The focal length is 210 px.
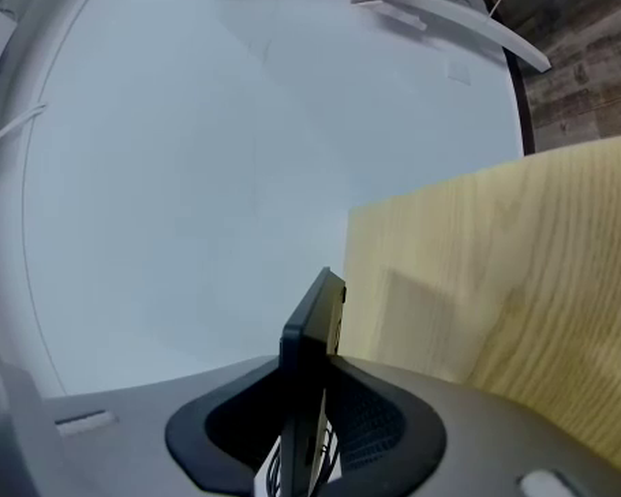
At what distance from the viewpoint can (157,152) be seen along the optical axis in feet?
1.501

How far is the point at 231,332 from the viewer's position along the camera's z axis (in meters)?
0.512

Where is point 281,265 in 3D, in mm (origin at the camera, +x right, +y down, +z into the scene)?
(-72, 43, 510)

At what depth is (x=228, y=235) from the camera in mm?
493

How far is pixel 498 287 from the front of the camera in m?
0.097

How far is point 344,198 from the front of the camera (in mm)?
510

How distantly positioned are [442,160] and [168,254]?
80.5 cm

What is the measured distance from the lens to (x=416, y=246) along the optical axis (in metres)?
0.201

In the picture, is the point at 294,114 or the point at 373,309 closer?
the point at 373,309

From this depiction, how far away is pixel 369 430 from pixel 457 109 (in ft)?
2.662

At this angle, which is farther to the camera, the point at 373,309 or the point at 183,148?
the point at 183,148

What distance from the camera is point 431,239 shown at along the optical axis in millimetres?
175

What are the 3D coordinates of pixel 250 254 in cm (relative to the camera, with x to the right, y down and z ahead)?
(-15.0, 1.5, 50.2)

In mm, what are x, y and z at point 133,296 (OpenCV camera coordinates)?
(-516, 136, 478)

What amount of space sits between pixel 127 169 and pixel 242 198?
0.365 m

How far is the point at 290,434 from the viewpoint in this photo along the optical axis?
0.285ft

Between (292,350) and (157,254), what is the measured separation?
0.566 m

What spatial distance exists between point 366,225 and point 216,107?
19.37 inches

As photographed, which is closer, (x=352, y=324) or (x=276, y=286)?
(x=352, y=324)

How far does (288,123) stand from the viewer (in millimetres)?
481

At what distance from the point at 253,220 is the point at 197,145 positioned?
0.828ft
